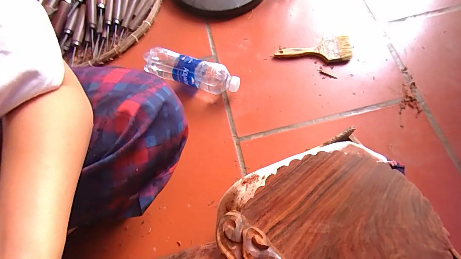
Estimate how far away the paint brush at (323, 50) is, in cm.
59.6
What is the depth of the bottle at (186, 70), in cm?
55.3
